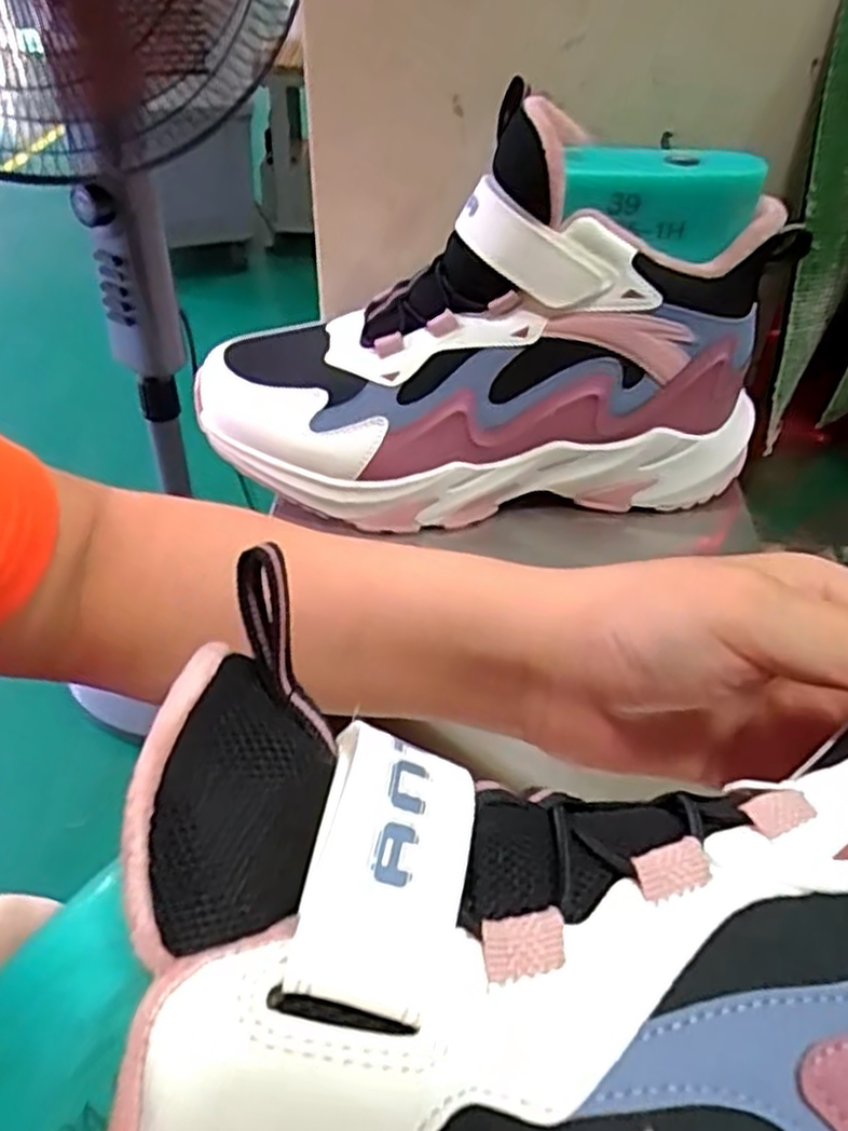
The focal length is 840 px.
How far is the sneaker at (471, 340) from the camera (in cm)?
37.9
